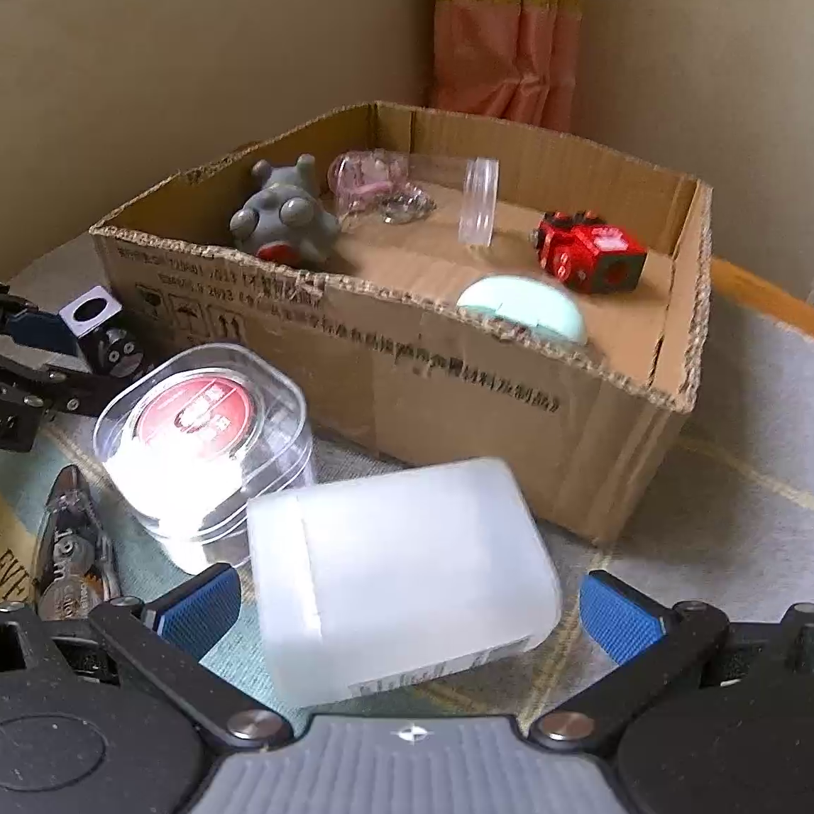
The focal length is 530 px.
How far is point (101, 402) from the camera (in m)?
0.18
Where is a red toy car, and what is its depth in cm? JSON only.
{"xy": [585, 252], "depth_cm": 26.0}
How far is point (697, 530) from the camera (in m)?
0.20
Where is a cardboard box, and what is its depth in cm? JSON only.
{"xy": [420, 380], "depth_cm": 17.0}
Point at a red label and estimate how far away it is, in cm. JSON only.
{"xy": [199, 419], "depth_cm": 17.7}
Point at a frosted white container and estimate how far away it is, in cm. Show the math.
Location: (416, 575)
Opposite edges: (257, 604), (548, 556)
Size in pixels = √((548 − 257)² + (604 − 556)²) = 295 px
True size ≈ 8.3 cm
Distance from the camera = focal length × true size ÷ size in pixels = 530 × 8.3 ÷ 295 = 14.9 cm
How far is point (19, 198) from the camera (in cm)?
32.3
